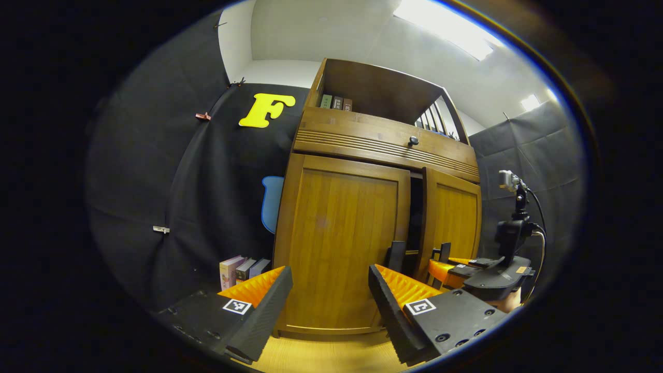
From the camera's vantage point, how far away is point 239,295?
0.08 m

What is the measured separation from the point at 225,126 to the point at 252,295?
96.5 cm

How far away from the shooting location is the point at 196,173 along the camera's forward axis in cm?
62.1

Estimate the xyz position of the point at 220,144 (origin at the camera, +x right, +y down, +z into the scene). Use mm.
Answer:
(-566, -270, 707)

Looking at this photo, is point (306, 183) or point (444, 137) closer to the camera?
point (306, 183)

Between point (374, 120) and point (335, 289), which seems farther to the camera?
point (374, 120)

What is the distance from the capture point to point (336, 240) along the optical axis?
0.32m

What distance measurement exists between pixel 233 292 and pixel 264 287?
27 mm

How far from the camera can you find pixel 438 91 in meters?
0.55

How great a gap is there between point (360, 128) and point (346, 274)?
1.252ft

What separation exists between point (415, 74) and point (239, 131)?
1989 millimetres

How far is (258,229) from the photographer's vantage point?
2.242 feet

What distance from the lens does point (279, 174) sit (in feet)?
2.51

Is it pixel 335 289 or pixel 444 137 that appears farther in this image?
pixel 444 137

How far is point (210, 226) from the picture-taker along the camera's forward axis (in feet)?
2.01

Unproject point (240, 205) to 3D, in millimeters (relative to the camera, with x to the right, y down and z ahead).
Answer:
(-408, 82, 683)

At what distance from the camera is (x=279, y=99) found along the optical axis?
2.853 ft

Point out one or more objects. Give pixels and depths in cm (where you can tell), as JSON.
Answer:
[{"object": "light wooden floor", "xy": [321, 357]}, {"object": "shoe cabinet", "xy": [383, 145], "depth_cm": 36.8}]
